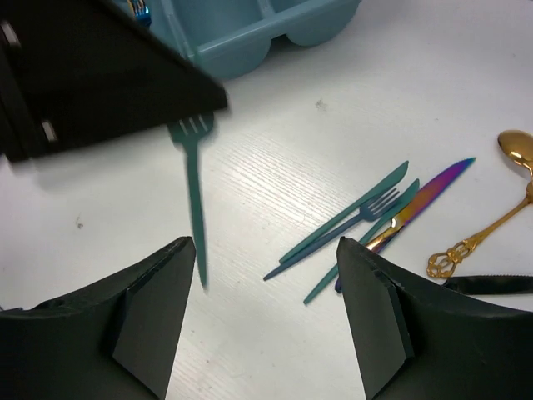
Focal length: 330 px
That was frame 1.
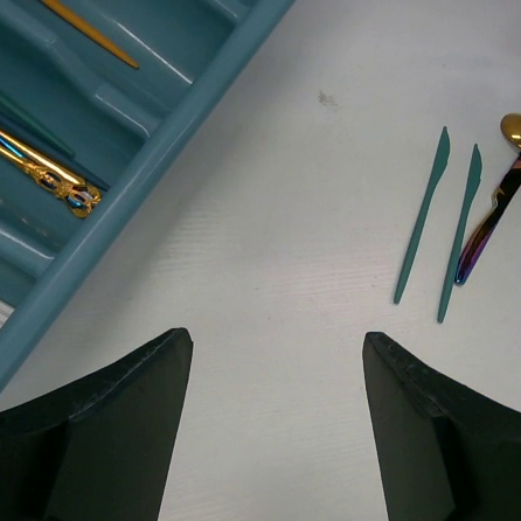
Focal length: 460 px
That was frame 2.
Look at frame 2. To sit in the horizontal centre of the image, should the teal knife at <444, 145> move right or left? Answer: left
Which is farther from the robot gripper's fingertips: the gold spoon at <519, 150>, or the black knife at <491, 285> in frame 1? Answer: gold spoon
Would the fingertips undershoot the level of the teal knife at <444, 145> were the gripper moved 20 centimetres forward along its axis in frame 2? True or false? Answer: True.
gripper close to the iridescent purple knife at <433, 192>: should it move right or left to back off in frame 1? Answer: left
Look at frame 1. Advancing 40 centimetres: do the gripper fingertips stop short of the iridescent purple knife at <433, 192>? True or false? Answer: False.
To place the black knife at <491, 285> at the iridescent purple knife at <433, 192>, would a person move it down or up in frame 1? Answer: up
